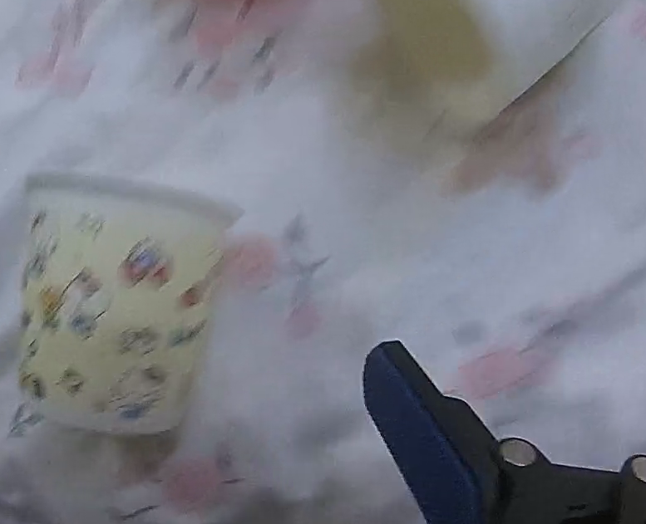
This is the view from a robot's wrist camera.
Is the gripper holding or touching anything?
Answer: No, nothing visible
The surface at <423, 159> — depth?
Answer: 17.6 centimeters
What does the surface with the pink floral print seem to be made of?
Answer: It seems to be made of fabric.
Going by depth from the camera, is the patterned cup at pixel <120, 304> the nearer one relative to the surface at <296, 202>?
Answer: yes
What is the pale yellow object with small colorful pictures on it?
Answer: A cup
